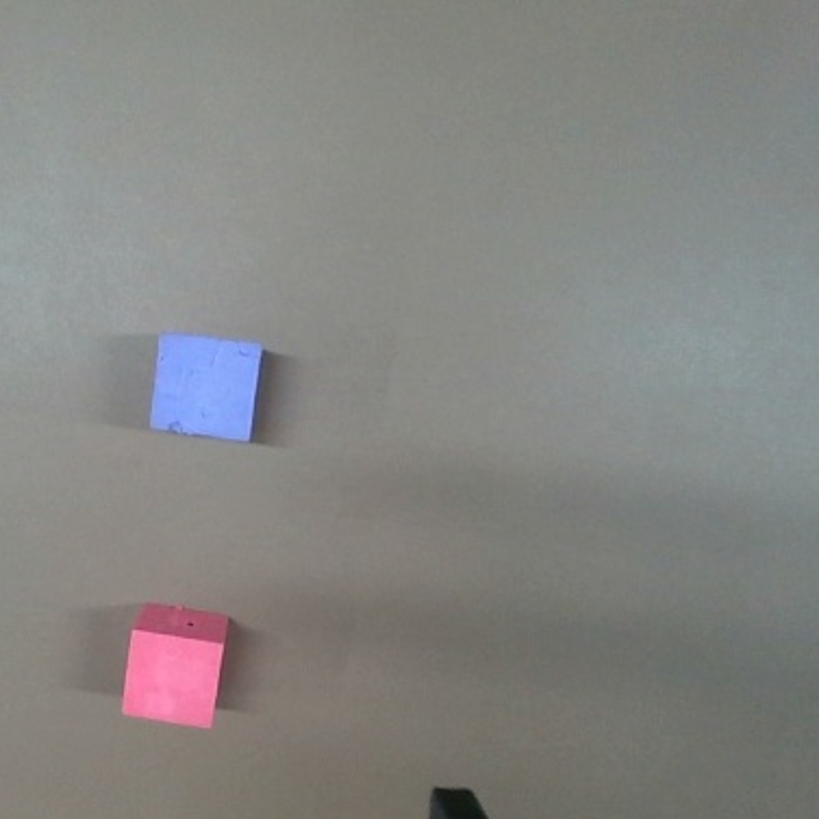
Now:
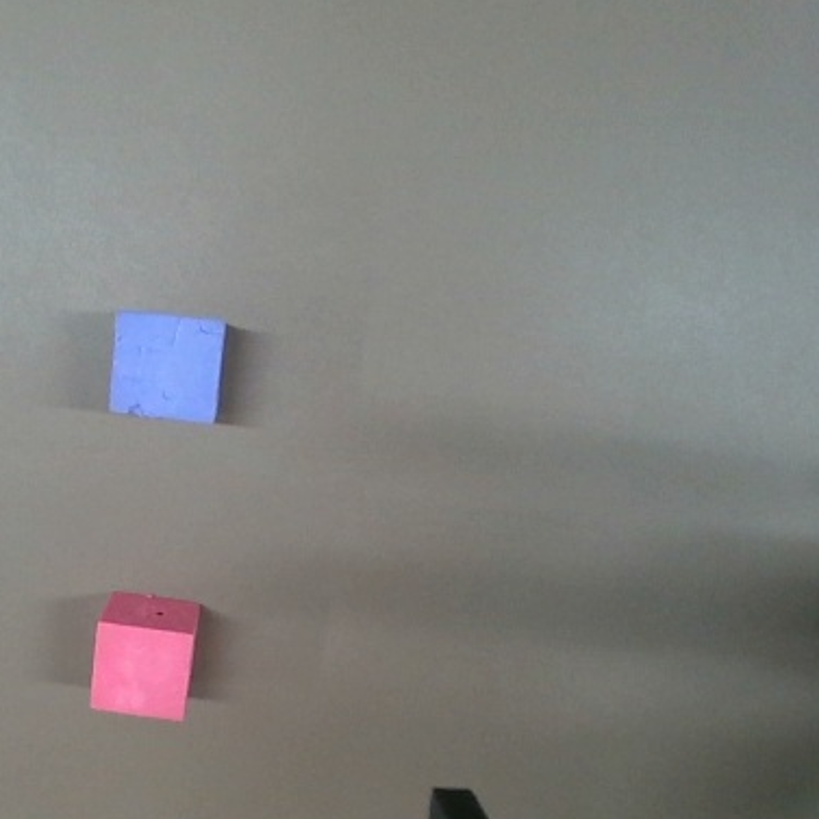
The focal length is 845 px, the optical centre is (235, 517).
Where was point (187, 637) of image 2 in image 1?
[218, 647]
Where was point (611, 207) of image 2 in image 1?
[629, 245]
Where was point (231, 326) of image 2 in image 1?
[267, 351]
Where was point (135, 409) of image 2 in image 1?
[174, 426]
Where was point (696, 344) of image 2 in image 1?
[709, 376]
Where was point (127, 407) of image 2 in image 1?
[166, 424]
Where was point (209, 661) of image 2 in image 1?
[237, 673]
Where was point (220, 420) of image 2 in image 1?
[254, 439]
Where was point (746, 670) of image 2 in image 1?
[757, 692]
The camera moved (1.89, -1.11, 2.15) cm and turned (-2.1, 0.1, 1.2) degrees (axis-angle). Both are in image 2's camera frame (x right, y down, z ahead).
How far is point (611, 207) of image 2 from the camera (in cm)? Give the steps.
In image 1: (629, 245)
Lens distortion: small
Without the rotation = (629, 245) rotated by (2.1, -0.1, -1.2) degrees = (626, 202)
Shift in x = 626 - 611 = 15 px
Pixels from centre = 626 - 235 = 391 px
Depth = (focal length * move right - pixels from centre * move ahead) / shift = (845 * 1.89 - 391 * 2.15) / 15 = (1597.05 - 840.65) / 15 = 756.4 / 15 = 50.4 cm
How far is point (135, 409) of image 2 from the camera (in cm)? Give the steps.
In image 1: (174, 426)
Lens distortion: small
Without the rotation = (174, 426) rotated by (2.1, -0.1, -1.2) degrees = (170, 396)
Shift in x = 170 - 135 = 35 px
Pixels from centre = 170 - 235 = -65 px
Depth = (focal length * move right - pixels from centre * move ahead) / shift = (845 * 1.89 - (-65) * 2.15) / 35 = (1597.05 - (-139.75)) / 35 = 1736.8 / 35 = 49.6 cm
